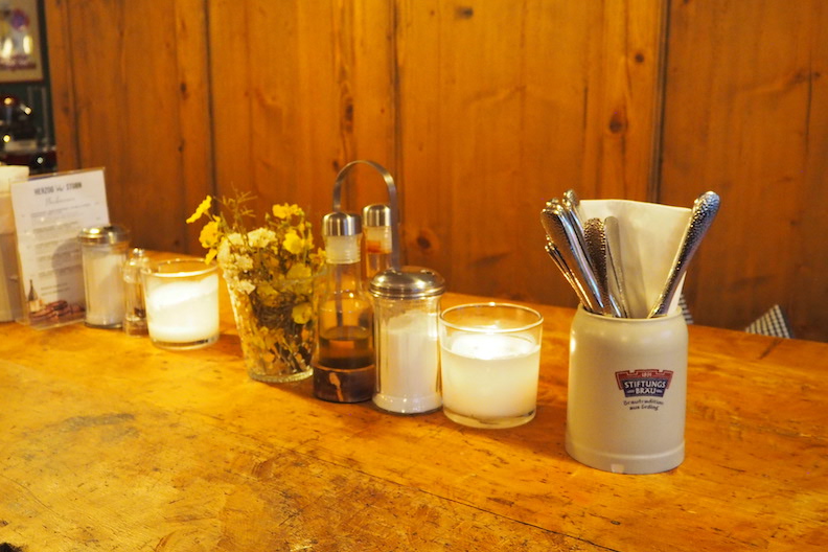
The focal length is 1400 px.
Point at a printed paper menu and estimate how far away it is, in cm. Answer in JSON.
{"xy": [55, 242], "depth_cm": 156.1}
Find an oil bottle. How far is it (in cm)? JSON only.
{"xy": [342, 317], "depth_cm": 126.6}
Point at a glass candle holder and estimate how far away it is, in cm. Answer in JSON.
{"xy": [489, 364], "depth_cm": 115.9}
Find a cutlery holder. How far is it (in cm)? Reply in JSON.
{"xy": [627, 392], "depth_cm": 107.5}
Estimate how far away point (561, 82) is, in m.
1.824
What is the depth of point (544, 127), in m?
1.859
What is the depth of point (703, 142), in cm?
173.0
